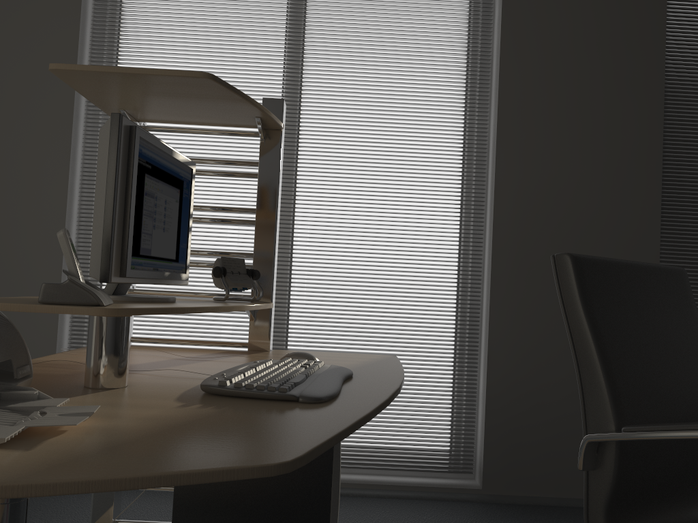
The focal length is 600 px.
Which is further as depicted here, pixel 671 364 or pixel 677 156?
pixel 677 156

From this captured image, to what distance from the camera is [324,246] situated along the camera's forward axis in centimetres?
290

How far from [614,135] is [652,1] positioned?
69 centimetres

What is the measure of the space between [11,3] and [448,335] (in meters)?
2.61

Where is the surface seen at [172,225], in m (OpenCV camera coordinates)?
(-0.48, -0.10, 1.64)

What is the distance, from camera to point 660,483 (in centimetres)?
124

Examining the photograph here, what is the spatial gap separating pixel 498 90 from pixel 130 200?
2.06 m

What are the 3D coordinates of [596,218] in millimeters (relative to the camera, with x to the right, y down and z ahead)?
(1175, -205, 2867)

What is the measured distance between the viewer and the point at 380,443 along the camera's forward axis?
113 inches

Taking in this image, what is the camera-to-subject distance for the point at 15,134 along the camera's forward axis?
2.83 metres

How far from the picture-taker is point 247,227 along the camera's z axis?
3.02 m

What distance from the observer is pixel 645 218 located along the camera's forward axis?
9.42 feet

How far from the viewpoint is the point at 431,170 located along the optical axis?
2.95 meters

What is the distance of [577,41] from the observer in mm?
2903

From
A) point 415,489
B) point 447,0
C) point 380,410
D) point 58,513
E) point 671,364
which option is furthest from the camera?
point 447,0

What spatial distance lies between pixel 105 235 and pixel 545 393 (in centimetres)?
220

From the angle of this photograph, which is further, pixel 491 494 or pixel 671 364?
pixel 491 494

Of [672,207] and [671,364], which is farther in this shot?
[672,207]

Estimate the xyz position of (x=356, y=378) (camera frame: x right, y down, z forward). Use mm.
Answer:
(19, 284, 1468)

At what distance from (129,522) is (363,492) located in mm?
1144

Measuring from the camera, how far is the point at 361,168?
3044 millimetres

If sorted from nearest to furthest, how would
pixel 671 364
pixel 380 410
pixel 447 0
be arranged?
pixel 380 410 → pixel 671 364 → pixel 447 0

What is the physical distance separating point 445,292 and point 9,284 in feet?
6.79
